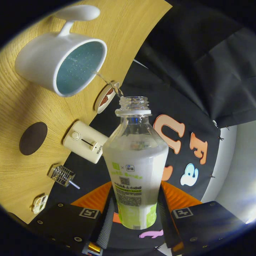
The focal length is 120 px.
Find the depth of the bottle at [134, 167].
0.081 m
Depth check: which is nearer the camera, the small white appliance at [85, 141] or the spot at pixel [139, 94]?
the small white appliance at [85, 141]
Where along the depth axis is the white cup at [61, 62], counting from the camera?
0.053 m
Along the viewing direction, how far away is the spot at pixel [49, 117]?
0.201 m
